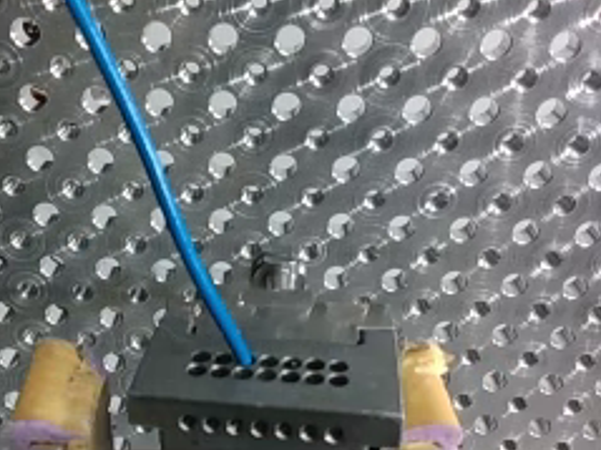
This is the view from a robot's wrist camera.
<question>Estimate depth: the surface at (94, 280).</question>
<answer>I'd say 272 millimeters.</answer>
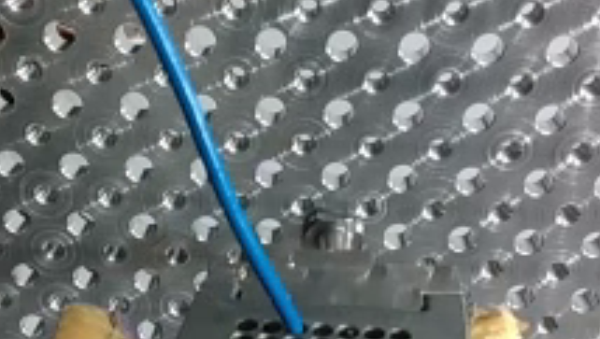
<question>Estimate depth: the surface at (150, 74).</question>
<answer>I'd say 252 millimeters.</answer>
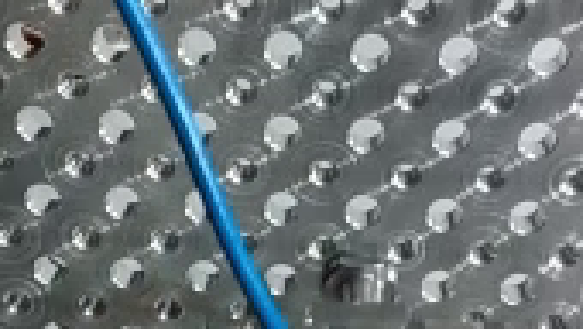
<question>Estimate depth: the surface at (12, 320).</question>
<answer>I'd say 282 millimeters.</answer>
